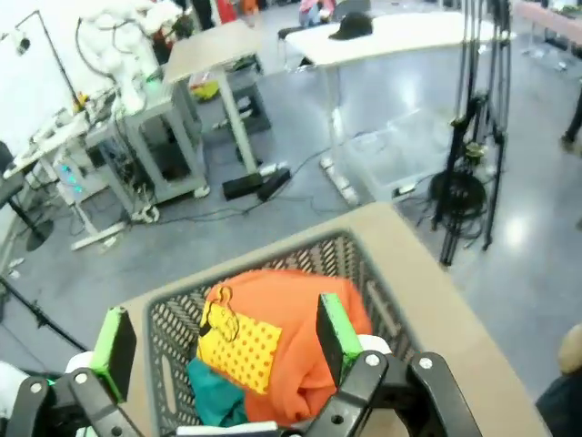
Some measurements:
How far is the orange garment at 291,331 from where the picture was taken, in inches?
around 12.3in
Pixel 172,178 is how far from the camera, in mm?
around 2149mm
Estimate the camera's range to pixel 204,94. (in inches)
around 129.6in
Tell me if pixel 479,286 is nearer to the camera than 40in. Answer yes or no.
no
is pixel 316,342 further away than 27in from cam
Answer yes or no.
no
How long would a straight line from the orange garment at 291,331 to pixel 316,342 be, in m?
around 0.027m
